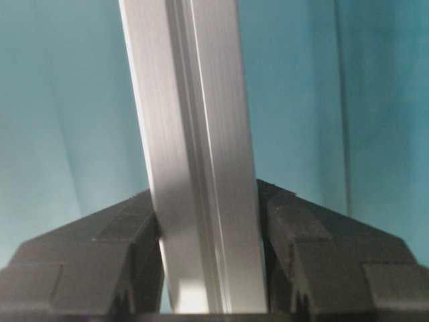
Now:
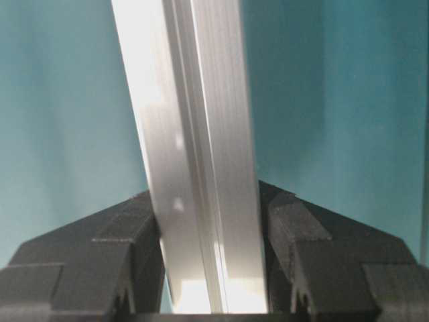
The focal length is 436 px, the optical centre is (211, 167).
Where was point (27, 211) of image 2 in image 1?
[105, 141]
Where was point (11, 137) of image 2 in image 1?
[99, 97]
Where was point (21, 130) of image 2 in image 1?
[104, 92]
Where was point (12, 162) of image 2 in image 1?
[98, 111]
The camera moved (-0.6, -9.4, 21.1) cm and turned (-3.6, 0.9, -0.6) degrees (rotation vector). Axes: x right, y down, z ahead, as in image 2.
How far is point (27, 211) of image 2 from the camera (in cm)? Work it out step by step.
Match in image 1: (105, 141)
Lens distortion: small
Corrected for the turn = (105, 141) rotated by (3.6, -0.9, 0.6) degrees = (97, 112)
Disparity in y = 112 - 211 = -99 px
Pixels from centre = 112 - 167 = -55 px
Depth = (focal length × move down - pixels from centre × move ahead) / disparity = (436 × (-9.4) - (-55) × 21.1) / (-99) = (-4098.4 - (-1160.5)) / (-99) = -2937.9 / (-99) = 29.7 cm
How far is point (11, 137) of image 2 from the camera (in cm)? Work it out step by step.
Match in image 1: (99, 97)
Lens distortion: small
Corrected for the turn = (99, 97) rotated by (3.6, -0.9, 0.6) degrees = (91, 67)
Disparity in x = 91 - 11 = 80 px
Pixels from centre = 91 - 211 = -120 px
Depth = (focal length × move right - pixels from centre × move ahead) / disparity = (436 × (-0.6) - (-120) × 21.1) / 80 = (-261.6 - (-2532)) / 80 = 2270.4 / 80 = 28.4 cm
